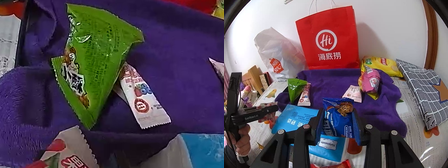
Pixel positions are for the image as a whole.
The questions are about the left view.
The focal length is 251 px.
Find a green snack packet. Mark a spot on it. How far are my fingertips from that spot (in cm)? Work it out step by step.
Where the fingertips would meet: pixel (78, 159), depth ≈ 13.1 cm
Green snack packet: pixel (96, 59), depth ≈ 17.0 cm
Forward = object depth - fingertip depth = 17.0 - 13.1 = 3.9 cm
Right of the fingertips ≈ 1.2 cm
Down from the fingertips ≈ -5.9 cm
Total distance = √(forward² + right² + down²) = √(3.9² + 1.2² + (-5.9)²) = 7.2 cm
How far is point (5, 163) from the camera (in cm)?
15.1
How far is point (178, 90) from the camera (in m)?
0.239
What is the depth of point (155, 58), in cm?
26.4
